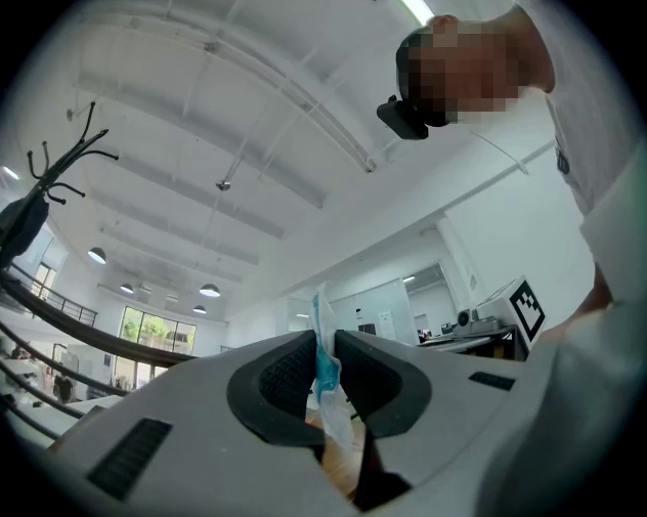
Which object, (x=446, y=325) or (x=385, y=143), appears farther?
(x=446, y=325)

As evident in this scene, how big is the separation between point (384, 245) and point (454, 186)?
126.6cm

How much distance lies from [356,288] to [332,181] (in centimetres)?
354.7

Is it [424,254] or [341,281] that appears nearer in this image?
[424,254]

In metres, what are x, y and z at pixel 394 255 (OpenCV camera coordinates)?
(2.271, -0.097, 4.695)

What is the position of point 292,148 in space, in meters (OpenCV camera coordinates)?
(-0.621, -2.175, 2.672)

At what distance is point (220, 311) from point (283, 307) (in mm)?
6065

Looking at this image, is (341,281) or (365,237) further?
(341,281)

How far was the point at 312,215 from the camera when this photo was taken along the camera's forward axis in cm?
404.1

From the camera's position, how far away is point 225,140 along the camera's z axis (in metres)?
2.244

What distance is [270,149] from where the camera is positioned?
256.0cm

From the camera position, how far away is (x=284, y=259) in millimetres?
4374

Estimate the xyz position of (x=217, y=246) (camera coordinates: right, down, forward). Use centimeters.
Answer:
(-379.1, -43.7, 493.1)

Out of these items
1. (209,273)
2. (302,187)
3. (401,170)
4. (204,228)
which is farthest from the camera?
(209,273)

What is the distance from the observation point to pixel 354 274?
5567 millimetres

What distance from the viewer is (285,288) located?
3803 mm

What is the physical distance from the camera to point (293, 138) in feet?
8.202

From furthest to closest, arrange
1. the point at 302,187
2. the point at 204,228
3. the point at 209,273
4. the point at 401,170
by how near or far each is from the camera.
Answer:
the point at 209,273, the point at 204,228, the point at 302,187, the point at 401,170

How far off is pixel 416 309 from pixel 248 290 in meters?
8.128

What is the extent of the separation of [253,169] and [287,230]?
2148mm

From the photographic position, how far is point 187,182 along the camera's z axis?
2911mm

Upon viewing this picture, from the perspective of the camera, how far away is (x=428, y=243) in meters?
4.021

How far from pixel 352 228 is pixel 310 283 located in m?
1.569
